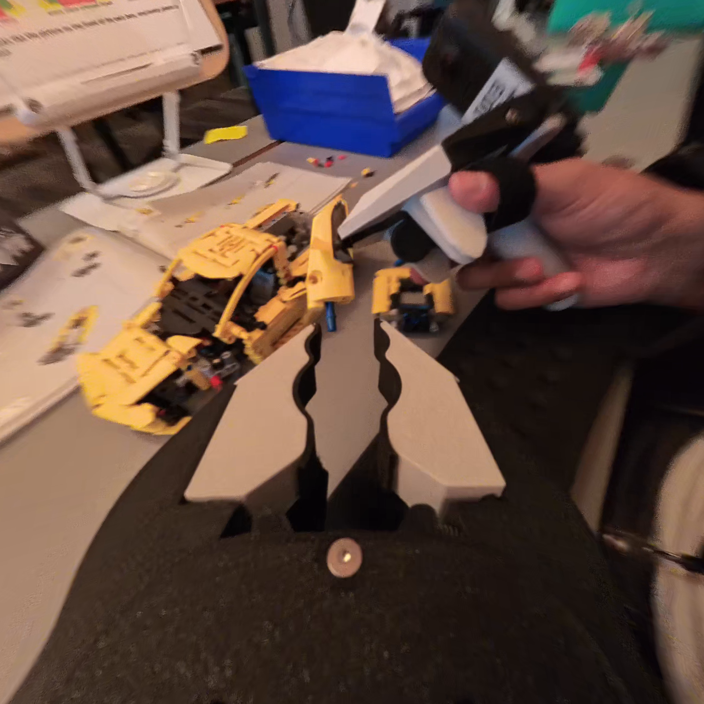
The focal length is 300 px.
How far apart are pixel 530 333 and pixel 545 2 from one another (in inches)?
114.66

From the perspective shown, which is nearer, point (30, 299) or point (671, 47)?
point (30, 299)

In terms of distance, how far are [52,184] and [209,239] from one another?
324.2 cm

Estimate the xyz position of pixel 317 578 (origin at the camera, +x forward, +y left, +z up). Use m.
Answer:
(0.047, 0.005, -0.036)

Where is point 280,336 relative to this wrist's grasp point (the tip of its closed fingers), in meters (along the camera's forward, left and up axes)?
(0.098, 0.061, -0.002)

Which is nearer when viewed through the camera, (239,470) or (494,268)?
(239,470)

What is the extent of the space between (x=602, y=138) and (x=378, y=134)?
0.342 metres

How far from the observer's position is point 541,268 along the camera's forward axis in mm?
175

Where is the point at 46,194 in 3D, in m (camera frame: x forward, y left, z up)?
(2.191, 2.265, 1.171)

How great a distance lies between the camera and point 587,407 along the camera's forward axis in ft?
0.568

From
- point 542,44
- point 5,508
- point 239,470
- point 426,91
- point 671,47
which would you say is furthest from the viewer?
point 542,44

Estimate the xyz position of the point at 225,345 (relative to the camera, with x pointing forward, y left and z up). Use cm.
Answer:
(24.4, 10.5, 0.6)

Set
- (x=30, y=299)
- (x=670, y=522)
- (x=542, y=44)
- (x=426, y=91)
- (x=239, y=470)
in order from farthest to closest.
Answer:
(x=542, y=44) → (x=426, y=91) → (x=30, y=299) → (x=670, y=522) → (x=239, y=470)

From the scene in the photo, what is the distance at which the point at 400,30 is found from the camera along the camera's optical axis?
2.029 ft

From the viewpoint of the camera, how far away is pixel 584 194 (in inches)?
6.02

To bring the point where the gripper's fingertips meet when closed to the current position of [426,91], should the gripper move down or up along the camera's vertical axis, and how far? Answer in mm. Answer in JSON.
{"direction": "up", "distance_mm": 425}

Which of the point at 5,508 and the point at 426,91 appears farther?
the point at 426,91

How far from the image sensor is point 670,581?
5.83 inches

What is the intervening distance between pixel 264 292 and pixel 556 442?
0.774ft

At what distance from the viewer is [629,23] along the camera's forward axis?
0.763 meters

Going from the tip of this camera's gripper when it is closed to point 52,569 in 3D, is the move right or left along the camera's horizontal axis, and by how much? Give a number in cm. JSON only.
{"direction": "left", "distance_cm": 17.0}

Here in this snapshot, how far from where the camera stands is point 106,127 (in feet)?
4.912

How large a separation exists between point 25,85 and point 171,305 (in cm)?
29.2

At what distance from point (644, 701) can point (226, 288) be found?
0.275 meters

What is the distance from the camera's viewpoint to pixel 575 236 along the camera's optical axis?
17.0cm

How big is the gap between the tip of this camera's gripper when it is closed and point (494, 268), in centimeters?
11.0

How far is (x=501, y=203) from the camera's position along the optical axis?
0.148 m
